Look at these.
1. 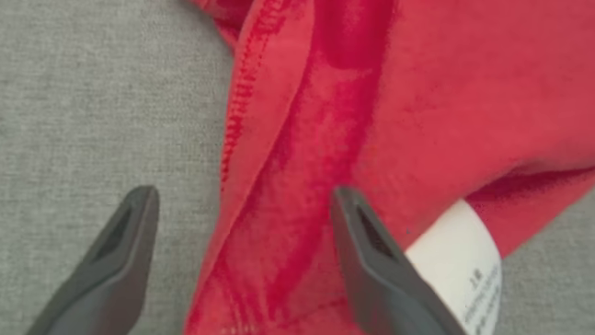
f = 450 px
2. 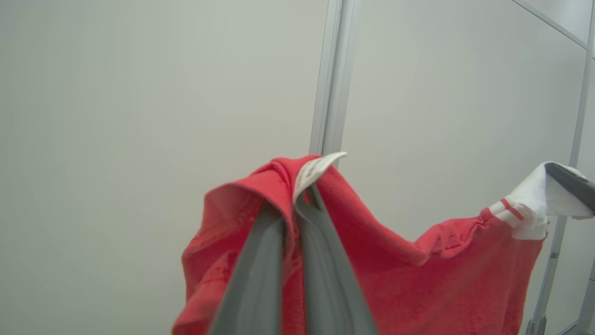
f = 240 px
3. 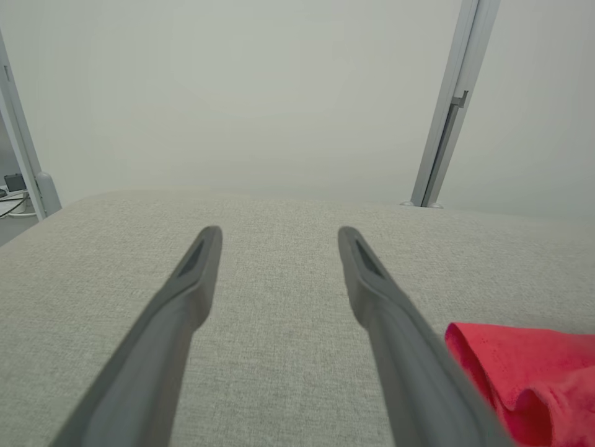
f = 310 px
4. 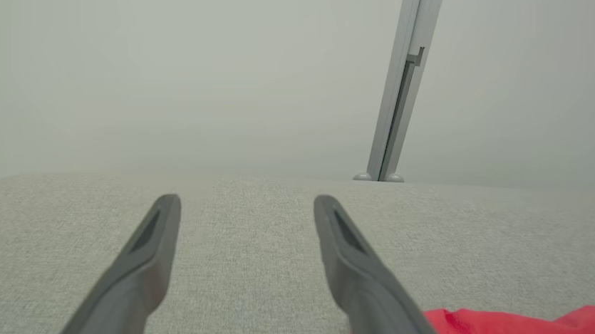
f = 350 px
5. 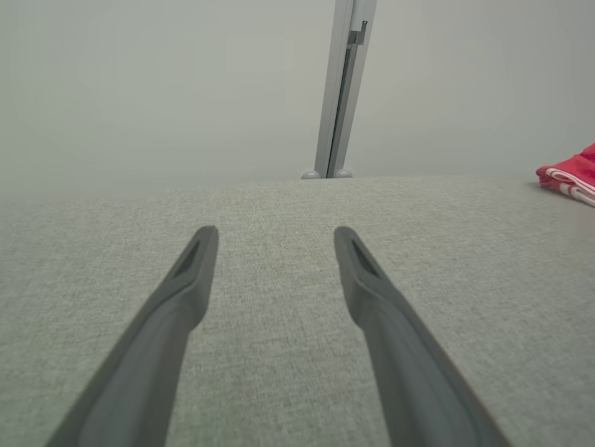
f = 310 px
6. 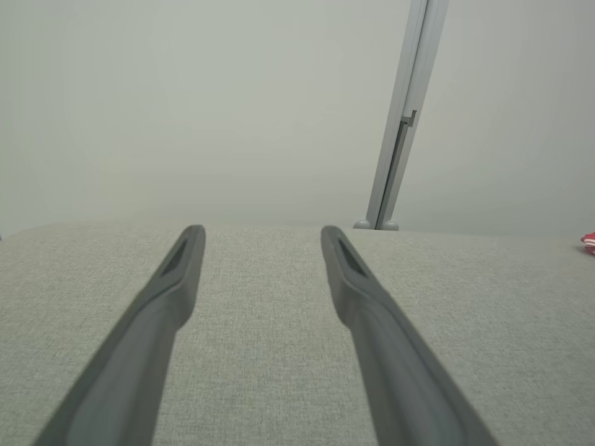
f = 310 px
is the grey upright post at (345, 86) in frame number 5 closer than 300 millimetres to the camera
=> no
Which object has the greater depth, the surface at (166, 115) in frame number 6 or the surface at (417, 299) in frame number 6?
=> surface at (166, 115) in frame number 6
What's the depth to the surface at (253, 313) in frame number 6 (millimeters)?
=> 277
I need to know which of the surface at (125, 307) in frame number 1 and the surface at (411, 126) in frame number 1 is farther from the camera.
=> surface at (411, 126) in frame number 1
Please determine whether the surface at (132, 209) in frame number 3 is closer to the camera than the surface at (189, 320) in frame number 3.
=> no
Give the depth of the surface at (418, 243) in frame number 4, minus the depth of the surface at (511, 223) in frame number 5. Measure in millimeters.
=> 99
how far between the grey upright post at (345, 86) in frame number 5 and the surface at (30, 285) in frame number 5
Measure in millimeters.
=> 548
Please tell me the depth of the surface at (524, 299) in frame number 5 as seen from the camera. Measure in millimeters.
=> 168
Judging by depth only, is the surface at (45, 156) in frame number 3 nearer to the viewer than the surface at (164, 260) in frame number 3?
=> no
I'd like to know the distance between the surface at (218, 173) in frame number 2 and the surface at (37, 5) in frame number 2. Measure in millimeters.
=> 349
